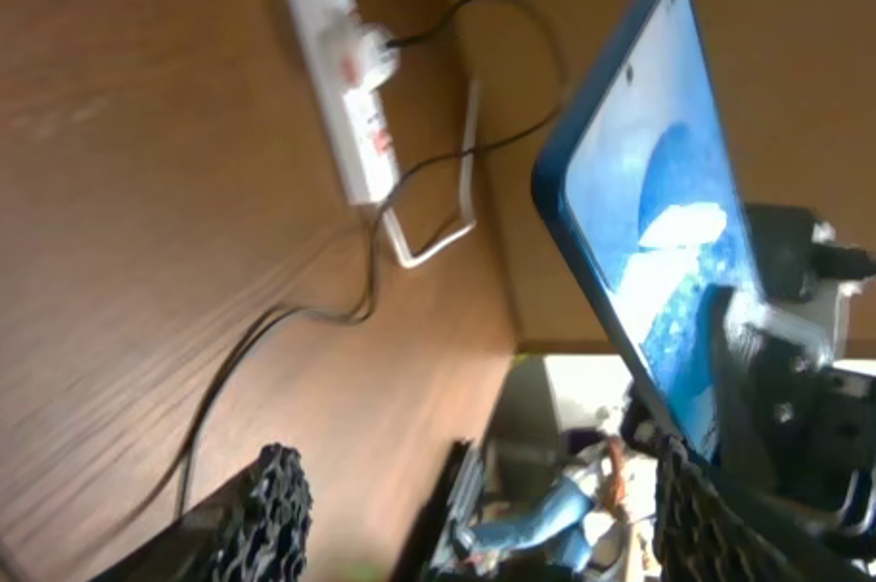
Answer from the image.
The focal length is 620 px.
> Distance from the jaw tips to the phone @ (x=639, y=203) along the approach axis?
Along where the gripper points, the separation between its tips and the phone @ (x=639, y=203) is 6.9 cm.
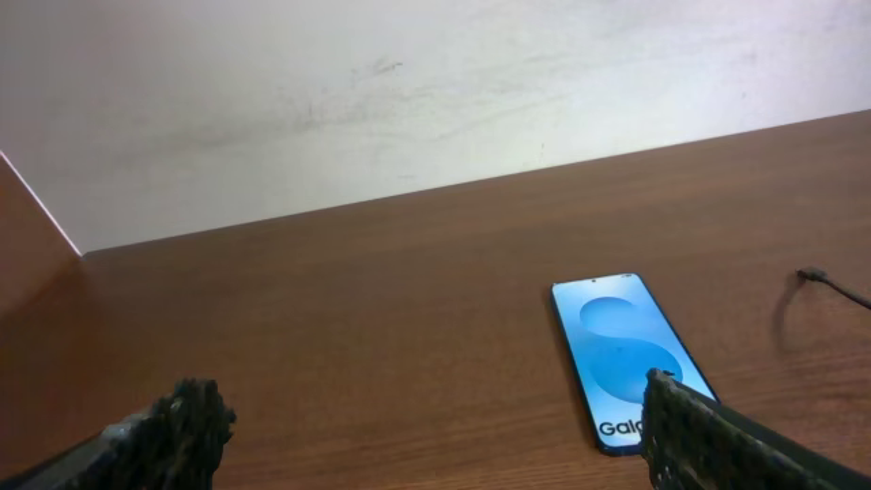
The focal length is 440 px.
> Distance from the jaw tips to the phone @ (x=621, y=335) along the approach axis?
Along where the gripper points, the separation between its tips and the phone @ (x=621, y=335) is 18.9 cm.
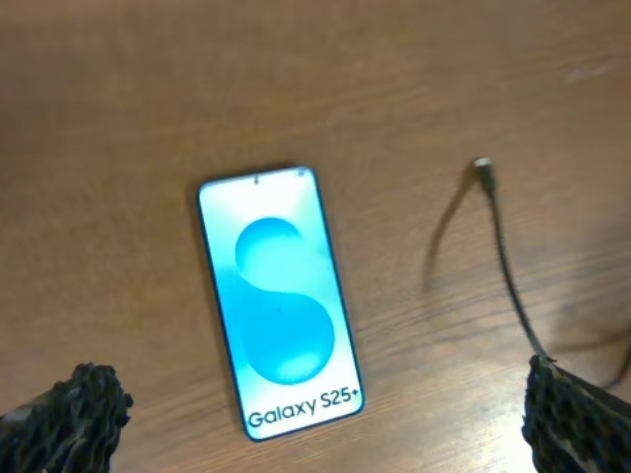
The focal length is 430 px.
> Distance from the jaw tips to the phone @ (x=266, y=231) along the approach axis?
Along where the gripper points, the separation between its tips and the phone @ (x=266, y=231) is 16.8 cm.
